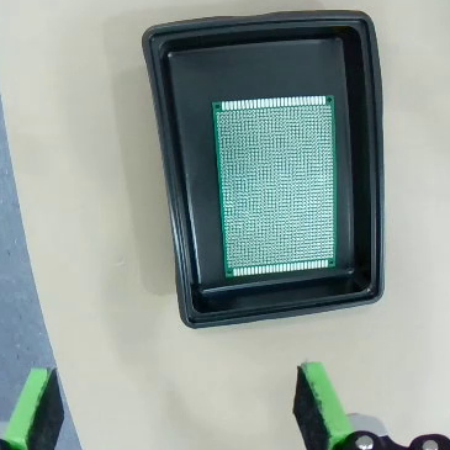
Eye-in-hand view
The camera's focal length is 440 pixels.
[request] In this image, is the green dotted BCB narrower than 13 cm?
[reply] Yes
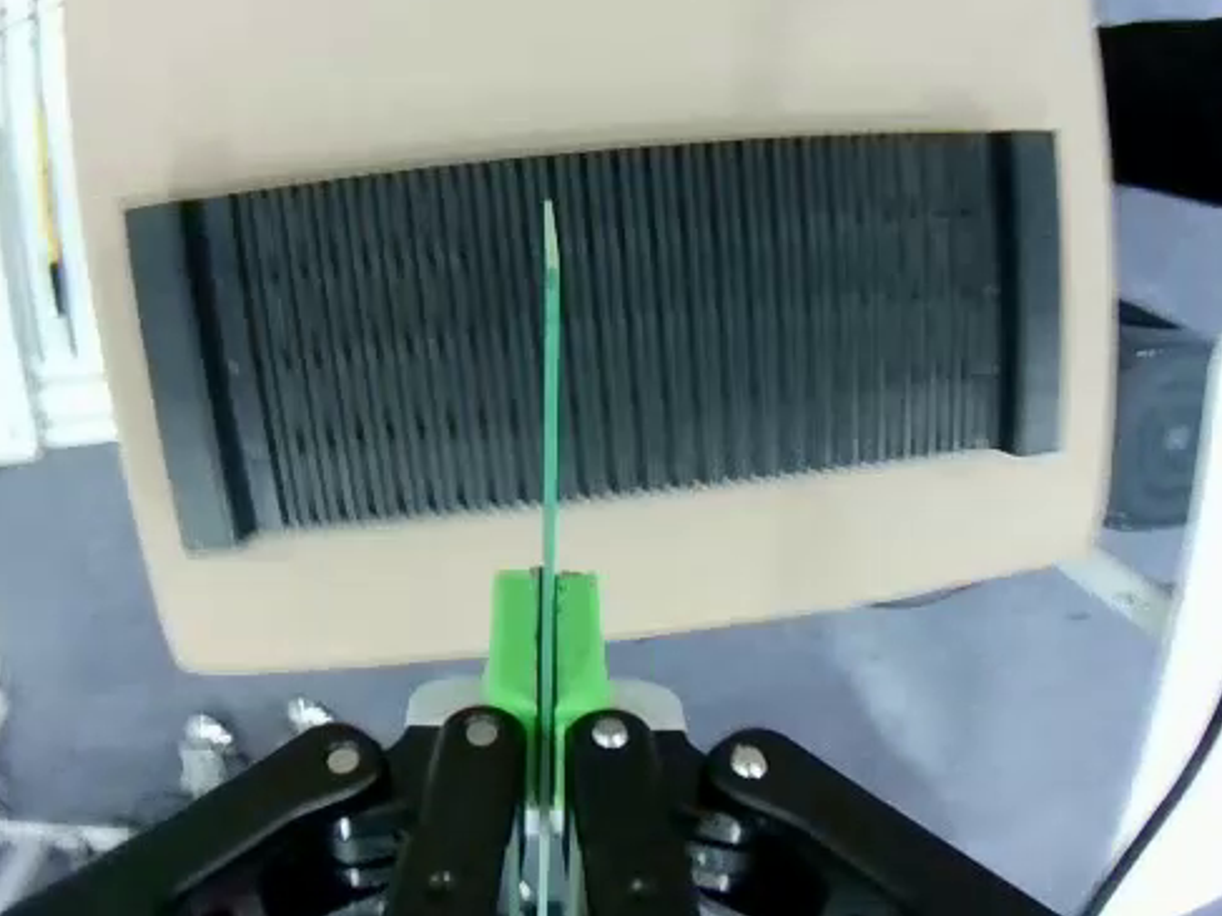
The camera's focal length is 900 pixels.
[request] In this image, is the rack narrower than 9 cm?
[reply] No
